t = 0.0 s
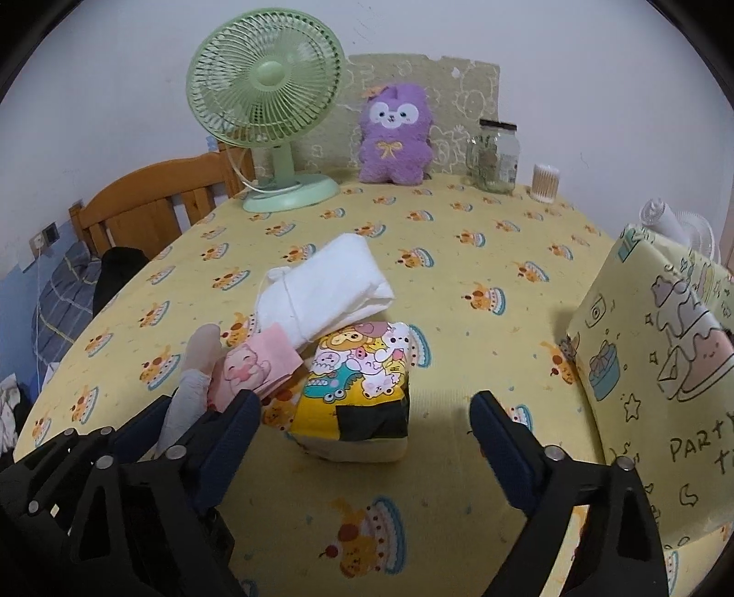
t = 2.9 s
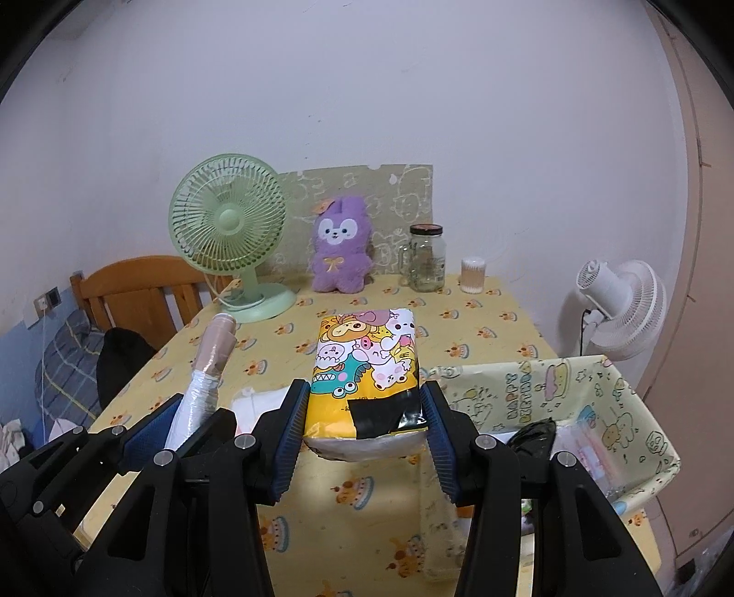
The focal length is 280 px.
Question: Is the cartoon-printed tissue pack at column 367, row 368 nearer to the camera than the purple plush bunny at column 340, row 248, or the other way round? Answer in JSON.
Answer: {"answer": "cartoon-printed tissue pack"}

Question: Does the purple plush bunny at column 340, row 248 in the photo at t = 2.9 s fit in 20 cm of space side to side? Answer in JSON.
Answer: {"answer": true}

